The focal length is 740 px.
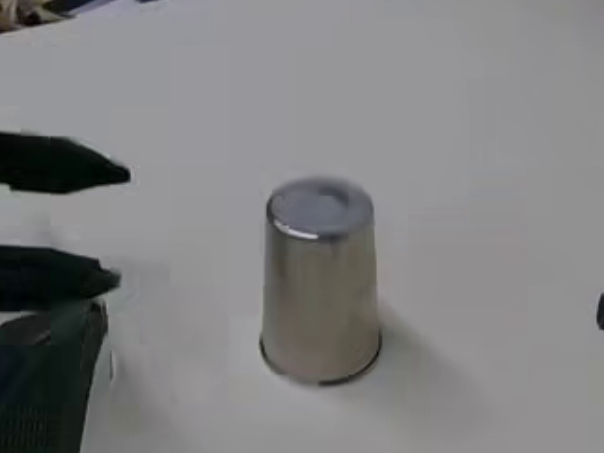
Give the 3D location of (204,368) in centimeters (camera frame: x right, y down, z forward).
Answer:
(-4.6, 6.7, 34.6)

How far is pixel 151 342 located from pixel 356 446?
0.380 feet

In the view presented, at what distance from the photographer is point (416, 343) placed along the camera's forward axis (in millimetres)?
356

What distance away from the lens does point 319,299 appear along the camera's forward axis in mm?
316

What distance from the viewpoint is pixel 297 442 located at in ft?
1.021

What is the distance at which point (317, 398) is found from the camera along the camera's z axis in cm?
33.1

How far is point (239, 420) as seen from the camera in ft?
1.052

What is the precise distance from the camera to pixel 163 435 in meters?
0.314

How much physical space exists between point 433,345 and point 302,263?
8.9 centimetres

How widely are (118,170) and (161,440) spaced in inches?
4.90

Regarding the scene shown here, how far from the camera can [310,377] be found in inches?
13.30

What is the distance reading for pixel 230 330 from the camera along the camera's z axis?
1.201ft

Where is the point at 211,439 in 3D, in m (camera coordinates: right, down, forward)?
(-0.039, 0.092, 0.313)

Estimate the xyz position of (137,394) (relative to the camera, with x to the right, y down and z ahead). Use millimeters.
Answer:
(-76, 77, 333)

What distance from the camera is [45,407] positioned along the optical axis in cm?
7.7
